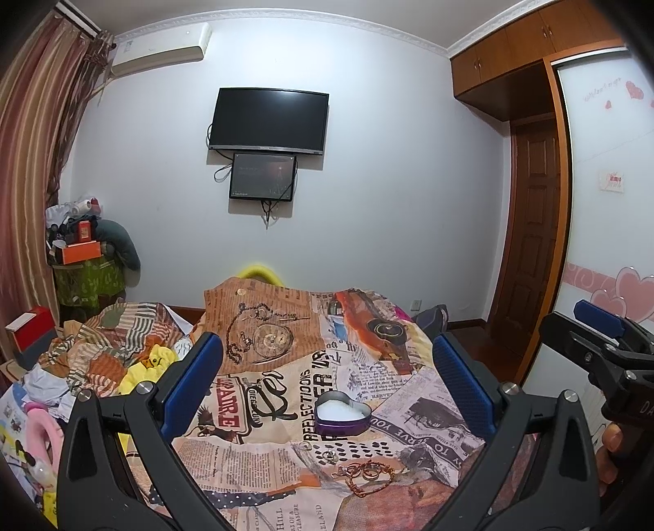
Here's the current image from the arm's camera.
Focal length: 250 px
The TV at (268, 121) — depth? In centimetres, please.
136

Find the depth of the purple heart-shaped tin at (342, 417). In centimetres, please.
37

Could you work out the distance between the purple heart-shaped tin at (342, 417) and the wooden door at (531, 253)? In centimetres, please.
208

